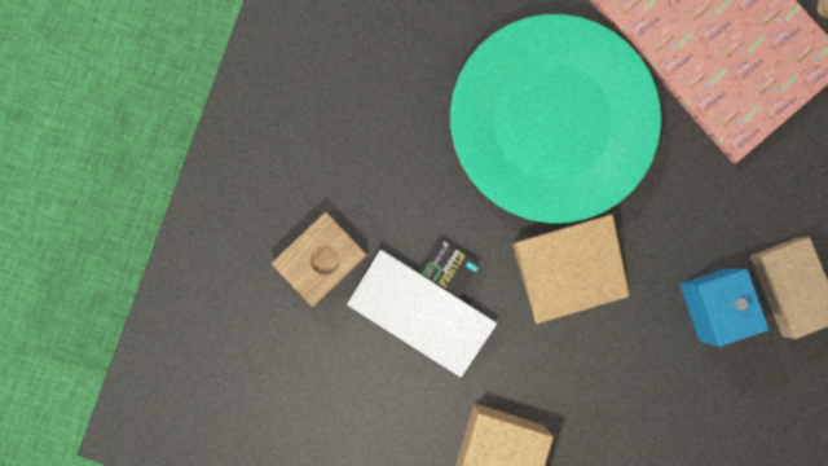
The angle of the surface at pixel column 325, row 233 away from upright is 90 degrees.
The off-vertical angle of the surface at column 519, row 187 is 70 degrees.
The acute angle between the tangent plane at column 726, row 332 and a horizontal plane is 0 degrees.
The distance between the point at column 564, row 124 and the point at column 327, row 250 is 299 mm.
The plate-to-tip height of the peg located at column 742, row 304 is 9 mm.
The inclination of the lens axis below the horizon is 87 degrees.
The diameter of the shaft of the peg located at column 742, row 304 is 12 mm.
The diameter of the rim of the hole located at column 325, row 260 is 32 mm.
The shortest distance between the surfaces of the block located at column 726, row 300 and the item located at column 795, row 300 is 31 mm.
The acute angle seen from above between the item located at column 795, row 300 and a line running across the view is 69 degrees.
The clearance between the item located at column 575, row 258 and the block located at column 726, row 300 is 58 mm.
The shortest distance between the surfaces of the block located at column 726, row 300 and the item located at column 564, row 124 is 115 mm.
